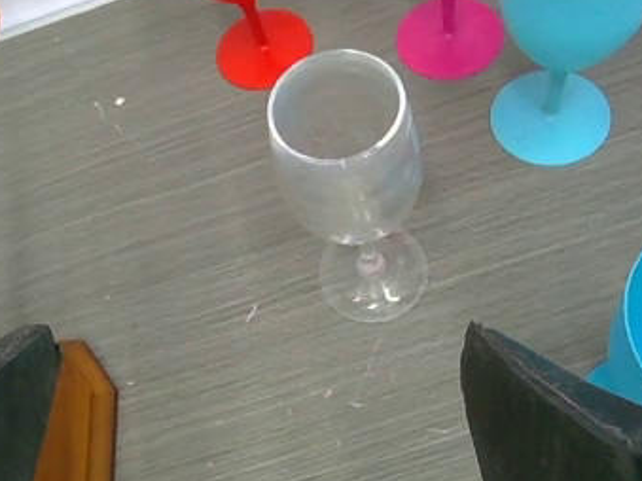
Question: Estimate the camera's range to the spot at (x=59, y=205). Use a full sentence.
Answer: By my estimate, the spot at (x=59, y=205) is 53.0 cm from the camera.

Question: Estimate the camera's range to the spot at (x=125, y=347). Use a full sentence.
Answer: By my estimate, the spot at (x=125, y=347) is 47.3 cm from the camera.

Question: Estimate the camera's range to the spot at (x=99, y=436). Use a full sentence.
Answer: By my estimate, the spot at (x=99, y=436) is 43.8 cm from the camera.

Question: Estimate the camera's range to the spot at (x=400, y=375). Use a full sentence.
Answer: By my estimate, the spot at (x=400, y=375) is 43.9 cm from the camera.

Question: Estimate the camera's range to the spot at (x=374, y=33). Use a full sentence.
Answer: By my estimate, the spot at (x=374, y=33) is 55.4 cm from the camera.

Question: Estimate the camera's range to the spot at (x=383, y=161). Use a full sentence.
Answer: By my estimate, the spot at (x=383, y=161) is 30.8 cm from the camera.

